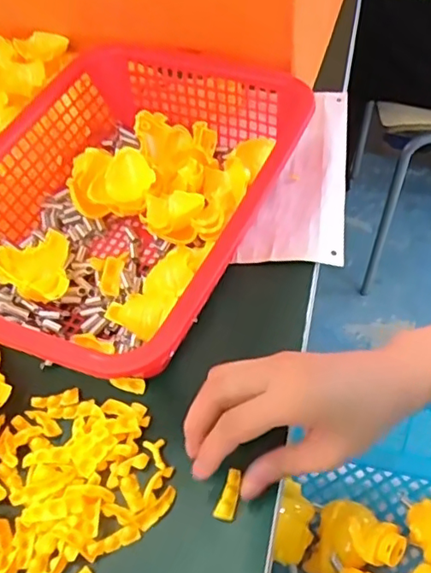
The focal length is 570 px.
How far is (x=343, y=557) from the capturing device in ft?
1.265

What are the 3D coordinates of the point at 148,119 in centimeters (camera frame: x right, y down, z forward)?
(-5.3, -13.8, 51.3)

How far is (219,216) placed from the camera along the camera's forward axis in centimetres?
41.7

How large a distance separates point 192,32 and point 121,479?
38.4cm

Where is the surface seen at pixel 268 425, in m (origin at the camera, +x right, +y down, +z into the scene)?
(0.029, 0.076, 0.304)

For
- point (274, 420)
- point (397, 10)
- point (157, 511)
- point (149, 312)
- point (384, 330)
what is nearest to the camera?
point (274, 420)

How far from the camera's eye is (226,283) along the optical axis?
0.452m

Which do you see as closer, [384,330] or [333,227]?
[333,227]

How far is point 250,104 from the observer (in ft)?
1.618

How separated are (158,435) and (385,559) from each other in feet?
0.604

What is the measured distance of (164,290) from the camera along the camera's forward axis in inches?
16.29

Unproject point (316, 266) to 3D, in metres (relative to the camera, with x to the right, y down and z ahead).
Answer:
(0.080, -0.014, 0.442)

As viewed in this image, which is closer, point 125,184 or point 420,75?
point 125,184

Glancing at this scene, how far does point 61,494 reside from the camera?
349mm

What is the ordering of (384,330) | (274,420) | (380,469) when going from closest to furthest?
(274,420) < (380,469) < (384,330)

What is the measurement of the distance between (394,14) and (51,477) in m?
0.823

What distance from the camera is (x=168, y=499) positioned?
0.343 m

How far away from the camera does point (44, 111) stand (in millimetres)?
501

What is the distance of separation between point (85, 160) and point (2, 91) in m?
0.115

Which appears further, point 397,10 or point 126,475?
point 397,10

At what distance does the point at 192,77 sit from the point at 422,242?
1.025m

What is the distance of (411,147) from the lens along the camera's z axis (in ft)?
3.290

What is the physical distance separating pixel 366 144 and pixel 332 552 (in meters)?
1.316
